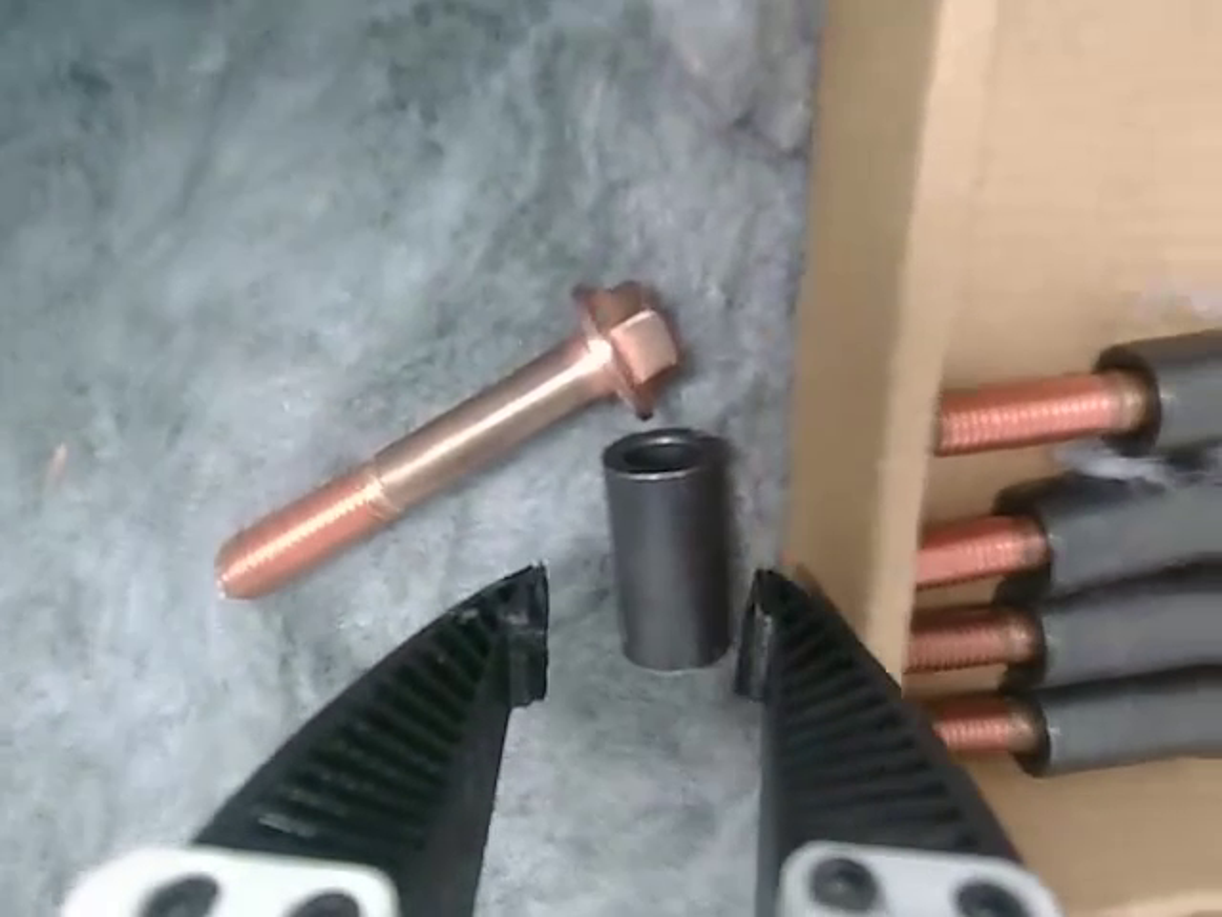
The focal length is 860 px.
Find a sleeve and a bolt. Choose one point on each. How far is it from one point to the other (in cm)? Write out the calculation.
Sleeve: pixel (669, 554), depth ≈ 12.4 cm
Bolt: pixel (449, 449), depth ≈ 12.1 cm
Gap across the image ≈ 3.4 cm
Depth gap = 12.4 − 12.1 = 0.3 cm
Distance = √(gap across the image² + depth gap²) = √(3.4² + 0.3²) = 3.4 cm
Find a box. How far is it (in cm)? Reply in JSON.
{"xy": [860, 287], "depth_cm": 10.1}
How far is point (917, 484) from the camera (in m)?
0.096
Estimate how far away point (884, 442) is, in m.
0.095
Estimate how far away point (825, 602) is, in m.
0.117
